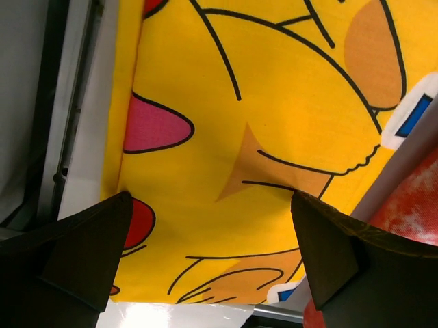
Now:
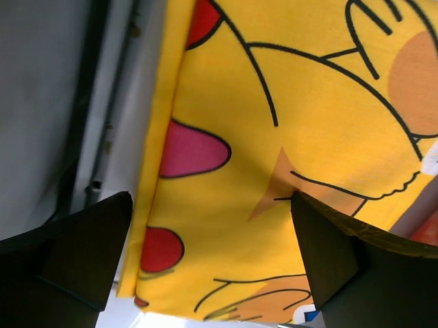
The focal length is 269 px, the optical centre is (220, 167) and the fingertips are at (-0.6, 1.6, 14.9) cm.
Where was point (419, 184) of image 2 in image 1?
[381, 158]
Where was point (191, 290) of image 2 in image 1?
[163, 270]
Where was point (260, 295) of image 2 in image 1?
[233, 272]
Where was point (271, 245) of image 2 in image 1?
[241, 226]
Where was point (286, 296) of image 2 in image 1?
[259, 274]
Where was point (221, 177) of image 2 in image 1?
[185, 153]
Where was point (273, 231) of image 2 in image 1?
[243, 212]
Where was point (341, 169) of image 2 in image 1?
[306, 145]
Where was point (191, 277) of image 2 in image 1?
[163, 255]
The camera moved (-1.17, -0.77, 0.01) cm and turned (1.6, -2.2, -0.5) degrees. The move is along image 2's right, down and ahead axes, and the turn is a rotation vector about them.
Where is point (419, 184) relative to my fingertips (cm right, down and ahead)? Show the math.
Same point in image 1: (381, 158)
Lens distortion: small
Corrected for the turn = (381, 158) rotated by (-1.6, 2.2, 0.5) degrees = (395, 167)
Shift in x = 395 - 419 = -24 px
Pixels from centre = 395 - 220 = 175 px
Depth = (focal length * move right - pixels from centre * move ahead) / shift = (269 * (-1.17) - 175 * 0.01) / (-24) = (-314.73 - 1.75) / (-24) = -316.48 / (-24) = 13.2 cm
Right of the camera = (x - centre x) * depth / focal length = (419 - 220) * 13.2 / 269 = 9.8 cm
Down from the camera = (y - centre y) * depth / focal length = (184 - 167) * 13.2 / 269 = 0.8 cm
Offset = (right, down, depth) - fingertips = (9.8, 0.8, 13.2) - (-0.6, 1.6, 14.9) = (10.4, -0.8, -1.7) cm
Is that point where the fingertips would close? no
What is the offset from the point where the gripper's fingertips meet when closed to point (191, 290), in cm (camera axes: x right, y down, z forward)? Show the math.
Same point in image 1: (163, 270)
Lens distortion: small
Corrected for the turn = (163, 270) rotated by (-1.6, 2.2, 0.5) degrees = (172, 277)
Shift in x = 172 - 191 = -19 px
Pixels from centre = 172 - 220 = -48 px
Depth = (focal length * move right - pixels from centre * move ahead) / shift = (269 * (-1.17) - (-48) * 0.01) / (-19) = (-314.73 - (-0.48)) / (-19) = -314.25 / (-19) = 16.5 cm
Right of the camera = (x - centre x) * depth / focal length = (191 - 220) * 16.5 / 269 = -1.8 cm
Down from the camera = (y - centre y) * depth / focal length = (290 - 167) * 16.5 / 269 = 7.5 cm
Offset = (right, down, depth) - fingertips = (-1.8, 7.5, 16.5) - (-0.6, 1.6, 14.9) = (-1.2, 5.9, 1.6) cm
Is that point where the fingertips would close? no
